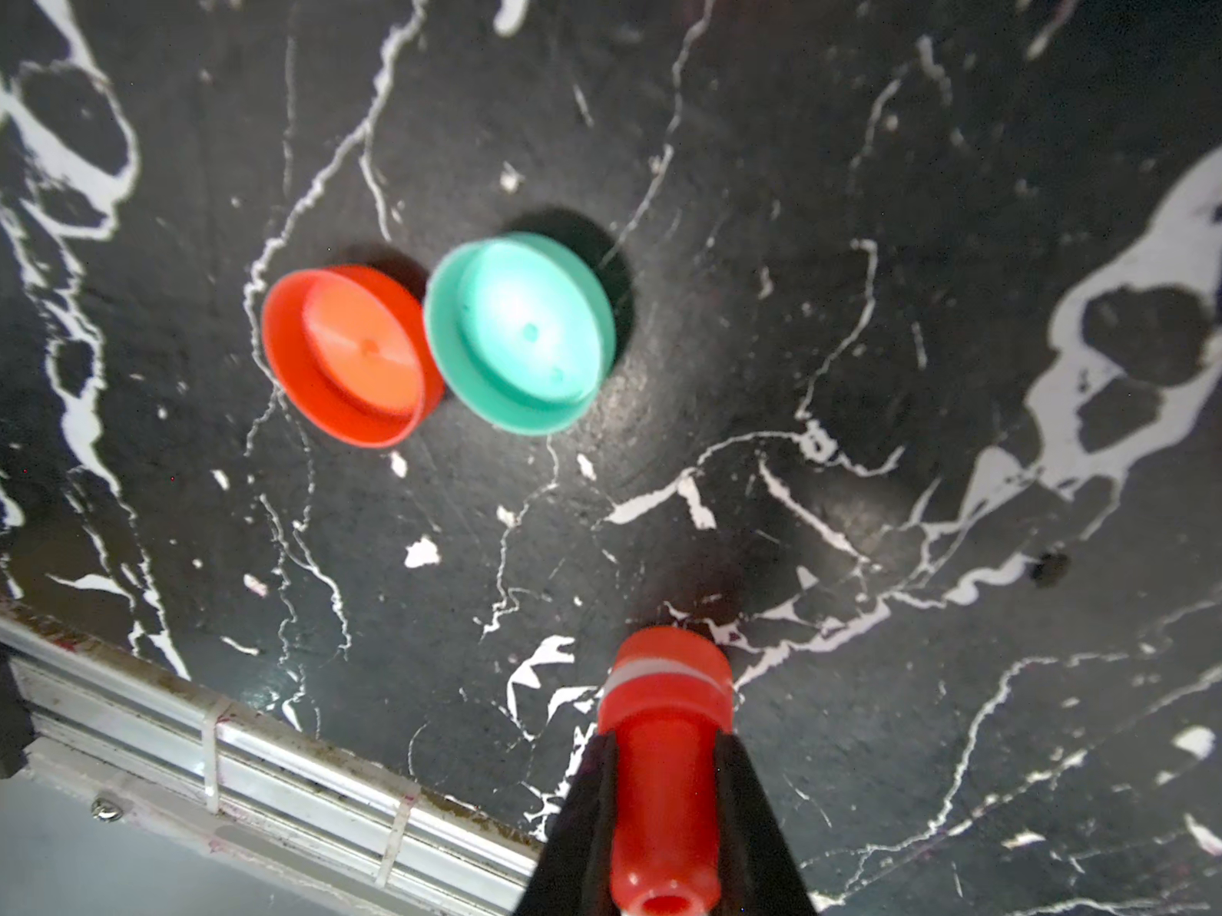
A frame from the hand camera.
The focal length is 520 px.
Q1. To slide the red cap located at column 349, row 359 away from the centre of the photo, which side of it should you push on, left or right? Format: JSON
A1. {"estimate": "right"}

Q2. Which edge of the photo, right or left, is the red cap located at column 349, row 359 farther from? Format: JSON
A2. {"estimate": "right"}

